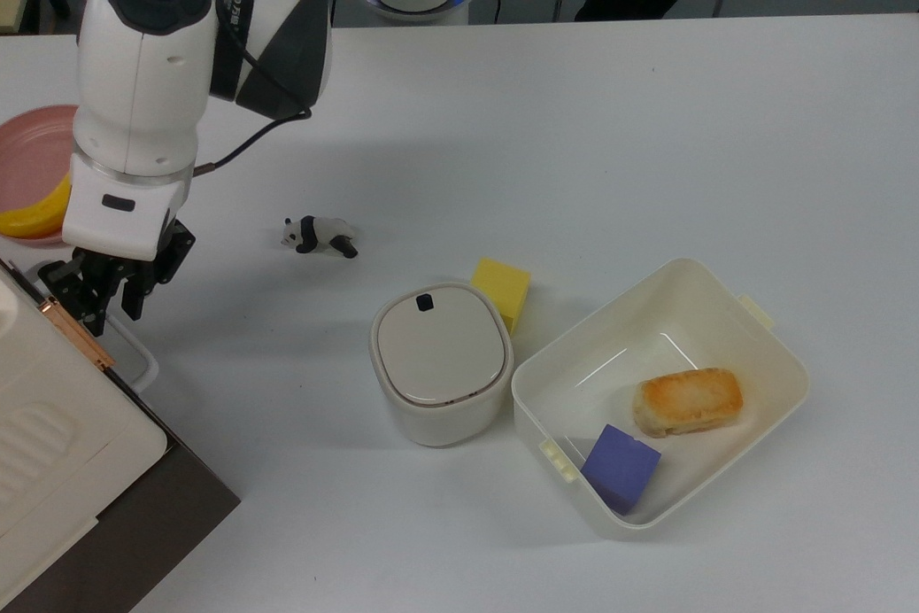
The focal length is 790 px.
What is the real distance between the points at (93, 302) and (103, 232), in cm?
16.3
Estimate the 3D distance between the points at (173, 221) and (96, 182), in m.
0.091
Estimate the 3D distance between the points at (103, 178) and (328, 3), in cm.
22.3
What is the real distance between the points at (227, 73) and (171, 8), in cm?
10.4
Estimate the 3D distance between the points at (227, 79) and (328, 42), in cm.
8.3
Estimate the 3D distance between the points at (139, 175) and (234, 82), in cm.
10.5
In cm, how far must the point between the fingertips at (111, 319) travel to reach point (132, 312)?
1.9
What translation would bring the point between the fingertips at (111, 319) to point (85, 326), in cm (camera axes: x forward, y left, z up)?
-3.1, 1.0, -0.6
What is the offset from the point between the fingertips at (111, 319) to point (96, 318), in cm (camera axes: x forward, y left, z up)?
-3.5, -0.2, 0.1
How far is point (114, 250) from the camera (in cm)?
56.7
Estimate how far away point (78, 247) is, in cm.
65.0
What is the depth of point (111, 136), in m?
0.551
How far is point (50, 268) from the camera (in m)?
0.649
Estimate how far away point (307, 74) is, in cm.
61.7
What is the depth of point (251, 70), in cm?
60.6
